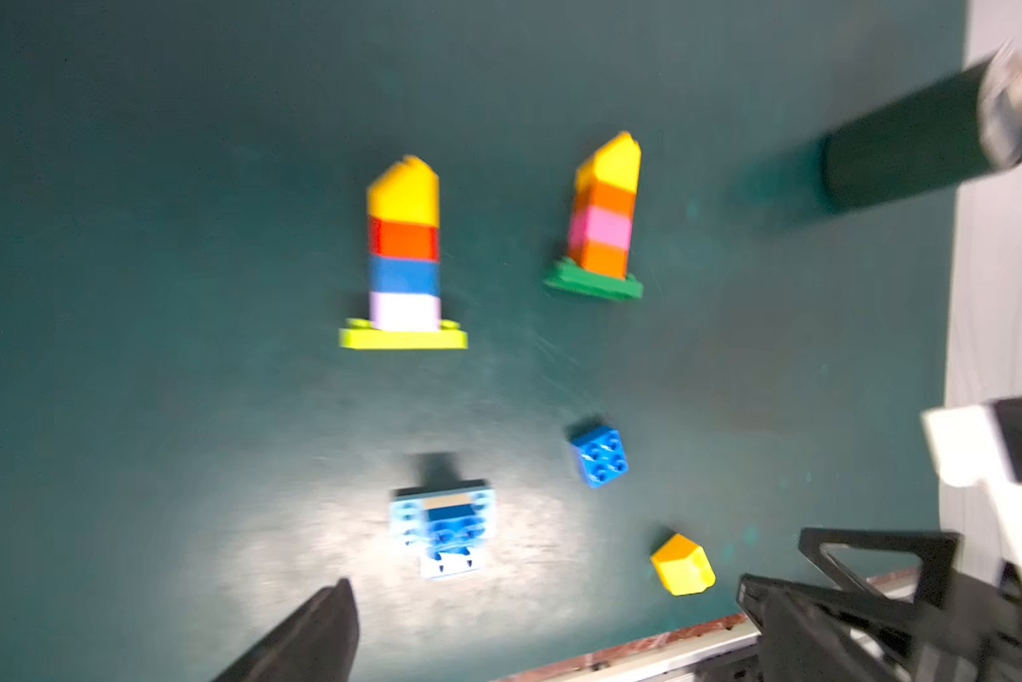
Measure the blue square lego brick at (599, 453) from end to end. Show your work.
True size ≈ 3.9 cm
Opposite edges: (592, 430), (609, 481)
Apparent size = √((609 − 592)² + (481 − 430)²) = 54 px
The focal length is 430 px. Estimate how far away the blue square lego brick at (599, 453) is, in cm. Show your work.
Depth = focal length × true size ÷ apparent size = 430 × 3.9 ÷ 54 = 31.1 cm
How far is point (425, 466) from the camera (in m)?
0.285
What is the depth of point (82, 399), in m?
0.219
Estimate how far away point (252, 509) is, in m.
0.249
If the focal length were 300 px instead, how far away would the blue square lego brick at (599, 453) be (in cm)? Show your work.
Depth = focal length × true size ÷ apparent size = 300 × 3.9 ÷ 54 = 21.7 cm
